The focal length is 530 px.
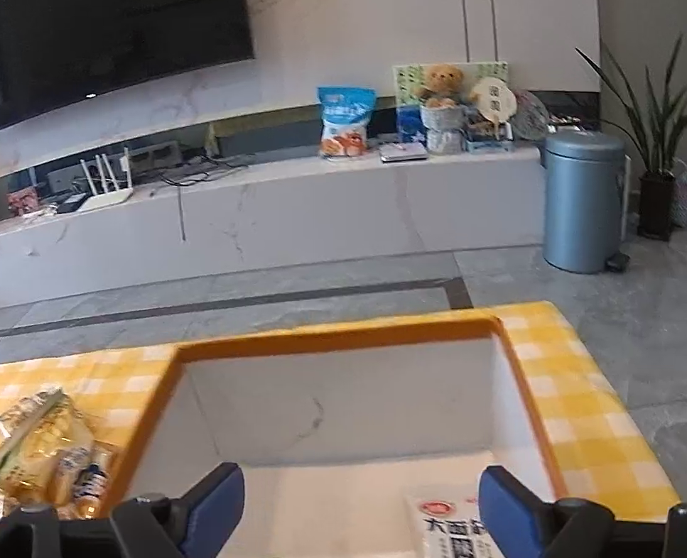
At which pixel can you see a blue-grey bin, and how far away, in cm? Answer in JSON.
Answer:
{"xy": [582, 200], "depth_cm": 138.7}

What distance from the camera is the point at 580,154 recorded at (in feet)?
4.39

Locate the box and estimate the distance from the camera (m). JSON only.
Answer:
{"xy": [521, 395], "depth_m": 0.255}

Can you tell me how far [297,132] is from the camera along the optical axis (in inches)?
72.03

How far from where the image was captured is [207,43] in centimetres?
159.5

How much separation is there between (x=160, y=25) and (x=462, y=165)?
1.09 meters

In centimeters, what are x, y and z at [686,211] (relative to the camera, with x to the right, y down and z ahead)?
(125.6, -28.9, 166.8)

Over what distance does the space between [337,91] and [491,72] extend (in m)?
0.52

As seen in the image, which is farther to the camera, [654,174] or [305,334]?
[654,174]

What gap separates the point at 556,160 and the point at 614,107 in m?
0.57

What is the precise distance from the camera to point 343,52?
5.547 feet

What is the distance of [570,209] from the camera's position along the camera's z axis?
55.84 inches

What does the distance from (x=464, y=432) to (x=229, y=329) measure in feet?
3.77

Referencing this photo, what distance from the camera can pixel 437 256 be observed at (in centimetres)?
167.5

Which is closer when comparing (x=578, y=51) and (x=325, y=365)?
(x=325, y=365)

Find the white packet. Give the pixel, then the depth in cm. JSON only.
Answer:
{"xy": [454, 551], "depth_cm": 28.2}

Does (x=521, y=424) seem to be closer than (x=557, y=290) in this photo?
Yes

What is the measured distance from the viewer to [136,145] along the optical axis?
6.034 ft

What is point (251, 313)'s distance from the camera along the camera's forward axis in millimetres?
1508

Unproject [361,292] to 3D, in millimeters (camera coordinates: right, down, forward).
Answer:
(52, 37, 1525)
